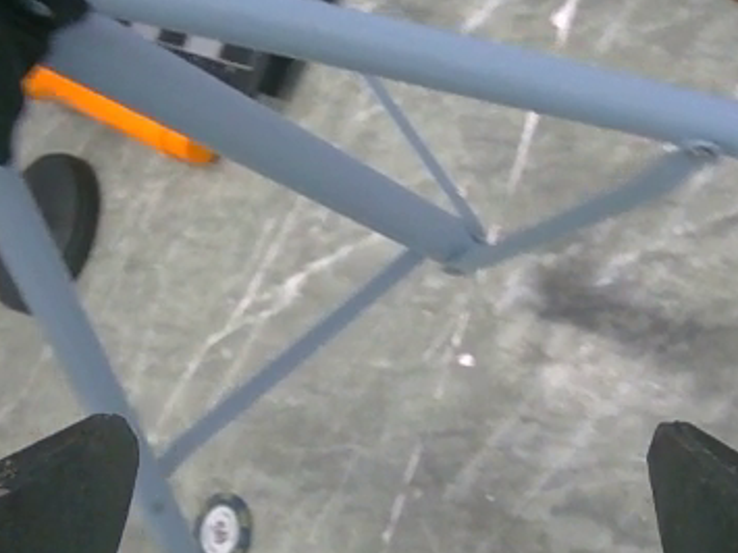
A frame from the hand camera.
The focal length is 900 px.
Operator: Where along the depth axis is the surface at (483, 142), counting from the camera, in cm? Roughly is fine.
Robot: It's about 42 cm away.
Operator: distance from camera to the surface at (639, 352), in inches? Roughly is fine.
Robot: Its depth is about 13 in.
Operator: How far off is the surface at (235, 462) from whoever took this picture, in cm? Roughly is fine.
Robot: It's 47 cm away.
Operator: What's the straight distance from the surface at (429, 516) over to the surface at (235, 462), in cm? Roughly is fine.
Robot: Roughly 13 cm.
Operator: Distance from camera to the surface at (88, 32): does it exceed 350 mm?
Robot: Nope
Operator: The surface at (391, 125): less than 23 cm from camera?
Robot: Nope
